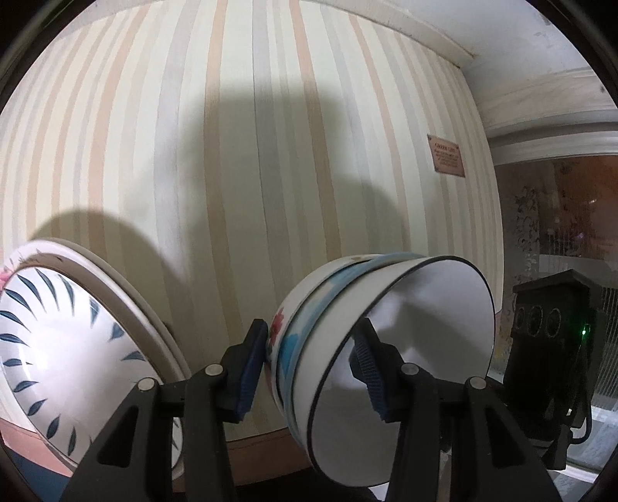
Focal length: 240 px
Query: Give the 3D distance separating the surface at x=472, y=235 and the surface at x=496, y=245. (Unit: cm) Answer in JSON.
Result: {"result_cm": 10.0}
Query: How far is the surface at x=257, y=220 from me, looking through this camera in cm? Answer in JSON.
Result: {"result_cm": 18.1}
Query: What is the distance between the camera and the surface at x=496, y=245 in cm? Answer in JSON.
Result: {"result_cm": 33.0}
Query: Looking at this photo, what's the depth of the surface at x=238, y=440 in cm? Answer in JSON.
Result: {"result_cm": 18.8}
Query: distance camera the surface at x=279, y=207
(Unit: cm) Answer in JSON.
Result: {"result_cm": 18.6}
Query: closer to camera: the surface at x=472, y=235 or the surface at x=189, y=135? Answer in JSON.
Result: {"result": "surface at x=189, y=135"}
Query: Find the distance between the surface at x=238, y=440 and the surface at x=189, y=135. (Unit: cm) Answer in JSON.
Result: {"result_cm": 29.1}
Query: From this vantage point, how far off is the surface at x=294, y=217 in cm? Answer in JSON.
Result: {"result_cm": 19.2}
